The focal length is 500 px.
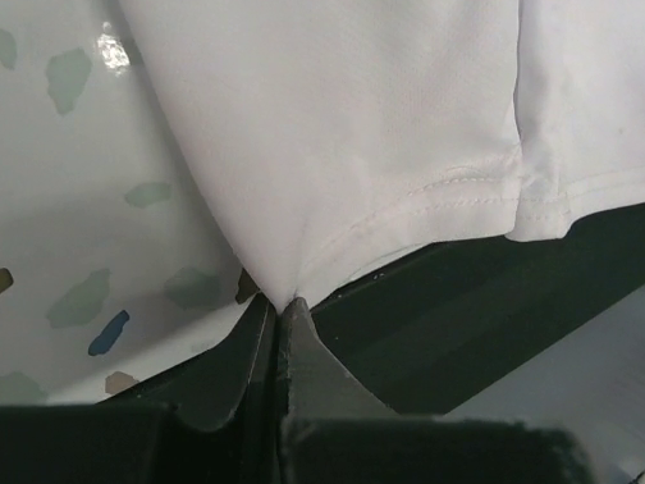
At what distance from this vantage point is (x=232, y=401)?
0.073 m

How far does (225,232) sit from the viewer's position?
13.4cm

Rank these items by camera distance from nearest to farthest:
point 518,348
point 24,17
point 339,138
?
point 24,17, point 339,138, point 518,348

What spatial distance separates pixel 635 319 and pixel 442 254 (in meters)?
0.234

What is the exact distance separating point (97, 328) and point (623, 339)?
35.8 centimetres

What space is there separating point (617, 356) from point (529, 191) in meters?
0.254

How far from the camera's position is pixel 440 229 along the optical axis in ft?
0.571

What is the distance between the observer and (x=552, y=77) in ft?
0.551

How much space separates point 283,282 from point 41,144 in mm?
72

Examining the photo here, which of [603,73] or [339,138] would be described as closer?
[339,138]

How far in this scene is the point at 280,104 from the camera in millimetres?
130

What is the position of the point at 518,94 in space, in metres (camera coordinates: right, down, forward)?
(0.066, -0.050, 0.168)

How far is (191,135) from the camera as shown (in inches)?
4.65

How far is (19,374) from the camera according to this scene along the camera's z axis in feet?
0.433

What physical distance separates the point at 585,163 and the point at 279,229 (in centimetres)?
13.4

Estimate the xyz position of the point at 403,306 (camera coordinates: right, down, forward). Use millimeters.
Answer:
(33, 26, 203)

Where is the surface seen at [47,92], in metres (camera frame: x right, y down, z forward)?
(-0.059, -0.032, 0.103)

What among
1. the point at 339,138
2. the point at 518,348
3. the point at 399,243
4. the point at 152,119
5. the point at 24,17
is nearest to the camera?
the point at 24,17

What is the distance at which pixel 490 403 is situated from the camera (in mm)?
290

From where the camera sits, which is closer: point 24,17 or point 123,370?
point 24,17

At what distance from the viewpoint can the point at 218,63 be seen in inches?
4.56

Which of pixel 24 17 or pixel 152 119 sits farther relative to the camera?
pixel 152 119

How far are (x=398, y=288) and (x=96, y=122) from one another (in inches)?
4.99
